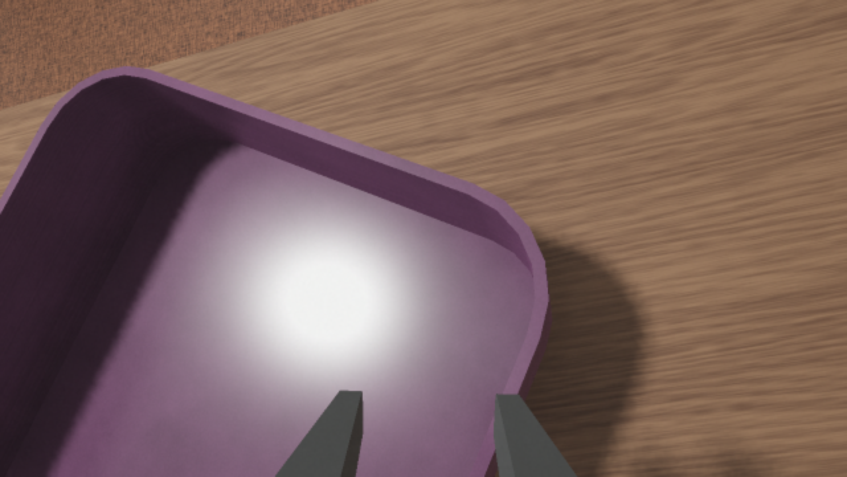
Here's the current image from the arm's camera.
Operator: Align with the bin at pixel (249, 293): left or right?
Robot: Left
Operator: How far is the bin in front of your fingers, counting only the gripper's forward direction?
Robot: 16.2 centimetres
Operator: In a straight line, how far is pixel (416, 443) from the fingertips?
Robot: 14.1 centimetres
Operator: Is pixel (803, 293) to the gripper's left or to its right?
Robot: Right
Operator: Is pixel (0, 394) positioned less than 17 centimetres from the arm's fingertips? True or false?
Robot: False
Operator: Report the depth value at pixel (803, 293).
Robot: 23.6 centimetres
